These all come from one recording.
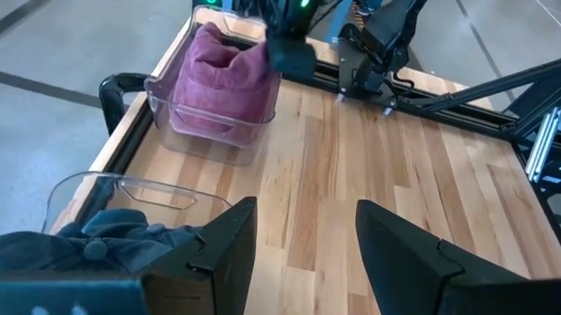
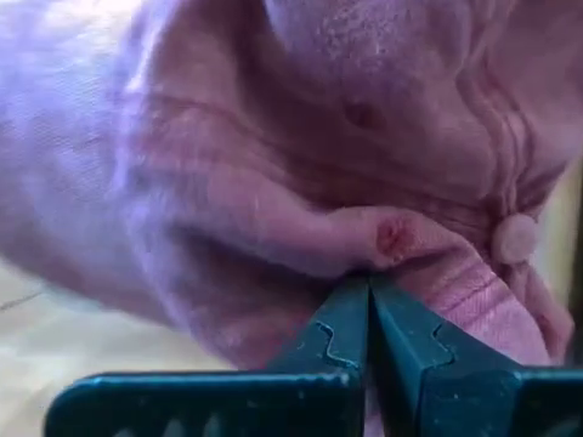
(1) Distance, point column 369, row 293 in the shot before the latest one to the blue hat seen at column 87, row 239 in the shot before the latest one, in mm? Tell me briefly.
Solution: roughly 332 mm
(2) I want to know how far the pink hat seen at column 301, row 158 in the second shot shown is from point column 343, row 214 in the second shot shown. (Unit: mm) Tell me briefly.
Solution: Approximately 19 mm.
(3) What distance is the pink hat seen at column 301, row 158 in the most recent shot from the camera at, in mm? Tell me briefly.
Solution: Somewhere near 99 mm.
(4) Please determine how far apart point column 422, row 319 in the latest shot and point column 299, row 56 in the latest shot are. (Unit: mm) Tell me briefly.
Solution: Best guess: 62 mm.
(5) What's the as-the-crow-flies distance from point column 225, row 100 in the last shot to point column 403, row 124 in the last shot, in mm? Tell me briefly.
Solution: Roughly 42 mm in a straight line.
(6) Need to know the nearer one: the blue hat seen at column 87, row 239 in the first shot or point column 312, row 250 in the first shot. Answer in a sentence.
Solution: Pretty sure it's the blue hat seen at column 87, row 239 in the first shot.
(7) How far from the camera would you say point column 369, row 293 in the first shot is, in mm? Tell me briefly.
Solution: Roughly 395 mm.
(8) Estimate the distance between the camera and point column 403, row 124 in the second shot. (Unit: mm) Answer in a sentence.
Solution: The camera is 92 mm from point column 403, row 124 in the second shot.
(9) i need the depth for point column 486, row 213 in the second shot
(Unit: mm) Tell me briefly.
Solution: Roughly 105 mm.
